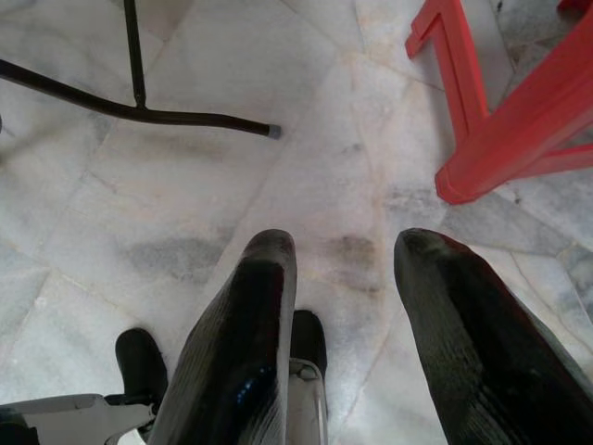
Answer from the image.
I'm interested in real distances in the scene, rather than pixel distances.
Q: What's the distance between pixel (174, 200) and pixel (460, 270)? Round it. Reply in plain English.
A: Measured in 3D, the distance from pixel (174, 200) to pixel (460, 270) is 0.68 m.
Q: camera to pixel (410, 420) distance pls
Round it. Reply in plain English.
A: Pixel (410, 420) is at a depth of 0.61 m.
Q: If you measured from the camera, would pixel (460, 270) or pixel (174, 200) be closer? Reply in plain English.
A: Looking at pixel (460, 270) and pixel (174, 200), what sits nearer the lens is pixel (460, 270).
